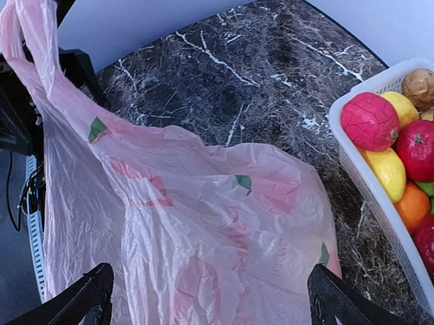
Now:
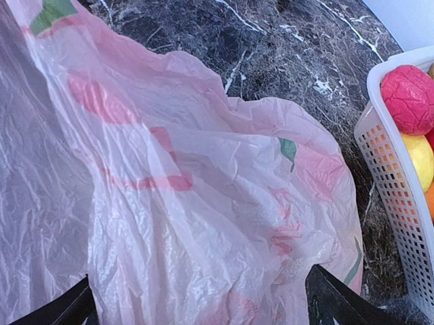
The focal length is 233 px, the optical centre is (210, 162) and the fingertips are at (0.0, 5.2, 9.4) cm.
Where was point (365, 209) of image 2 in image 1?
[357, 223]
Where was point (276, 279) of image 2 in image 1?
[239, 265]
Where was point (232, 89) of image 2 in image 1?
[233, 139]
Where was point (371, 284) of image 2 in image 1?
[372, 291]
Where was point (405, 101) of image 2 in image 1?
[358, 125]
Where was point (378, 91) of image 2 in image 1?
[338, 122]
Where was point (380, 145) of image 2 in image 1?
[353, 165]
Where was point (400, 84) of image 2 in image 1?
[352, 113]
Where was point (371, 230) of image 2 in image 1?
[366, 241]
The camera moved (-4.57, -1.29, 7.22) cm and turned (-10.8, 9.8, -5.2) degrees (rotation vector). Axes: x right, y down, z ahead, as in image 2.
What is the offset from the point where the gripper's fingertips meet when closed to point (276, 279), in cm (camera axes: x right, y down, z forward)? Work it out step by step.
In image 1: (239, 265)
Lens distortion: too large to triangulate
Depth ≈ 10.2 cm
Right of the camera ≈ 3.3 cm
Down from the camera ≈ 5.8 cm
Offset = (right, down, depth) - fingertips = (3.3, 5.8, 10.2) - (0.0, 5.2, 9.4) = (3.3, 0.6, 0.8) cm
Between the fingers? maybe
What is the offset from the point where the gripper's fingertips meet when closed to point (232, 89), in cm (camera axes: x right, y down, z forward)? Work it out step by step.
In image 1: (233, 139)
Lens distortion: small
With the camera's turn undone = (233, 139) rotated by (10.8, -9.8, 5.2) degrees = (197, 94)
Disparity in x = 197 - 232 = -35 px
Pixels from centre = 197 - 210 = -13 px
Depth = (focal length * move right - pixels from centre * move ahead) / disparity = (233 * (-4.57) - (-13) * 7.22) / (-35) = (-1064.81 - (-93.86)) / (-35) = -970.95 / (-35) = 27.7 cm
Right of the camera ≈ 2.6 cm
Down from the camera ≈ -9.0 cm
Offset = (right, down, depth) - fingertips = (2.6, -9.0, 27.7) - (0.0, 5.2, 9.4) = (2.6, -14.2, 18.3) cm
Between the fingers? no
